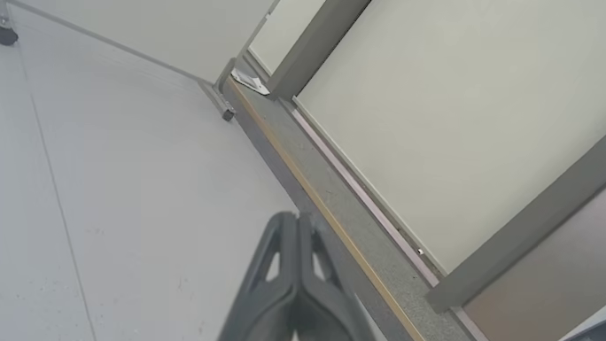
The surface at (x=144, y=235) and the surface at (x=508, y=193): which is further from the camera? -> surface at (x=508, y=193)
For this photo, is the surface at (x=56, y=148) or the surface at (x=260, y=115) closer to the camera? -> surface at (x=56, y=148)
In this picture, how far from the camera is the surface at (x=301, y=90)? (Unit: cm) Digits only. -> 247
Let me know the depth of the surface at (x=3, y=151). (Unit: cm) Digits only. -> 106
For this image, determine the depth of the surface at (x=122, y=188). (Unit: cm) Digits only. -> 127
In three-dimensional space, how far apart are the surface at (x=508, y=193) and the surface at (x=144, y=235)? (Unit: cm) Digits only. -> 130
